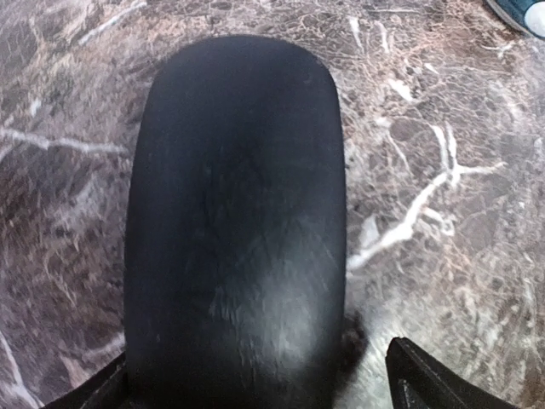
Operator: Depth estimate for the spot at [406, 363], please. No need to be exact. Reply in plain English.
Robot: Seen from the camera, the spot at [406, 363] lies at a depth of 7 cm.
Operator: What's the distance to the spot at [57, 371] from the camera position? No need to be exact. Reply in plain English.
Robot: The distance from the camera to the spot at [57, 371] is 9 cm.
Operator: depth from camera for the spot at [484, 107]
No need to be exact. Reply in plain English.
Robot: The spot at [484, 107] is at a depth of 13 cm.
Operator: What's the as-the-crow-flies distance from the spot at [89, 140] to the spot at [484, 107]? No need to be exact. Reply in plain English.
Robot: As the crow flies, the spot at [89, 140] to the spot at [484, 107] is 21 cm.
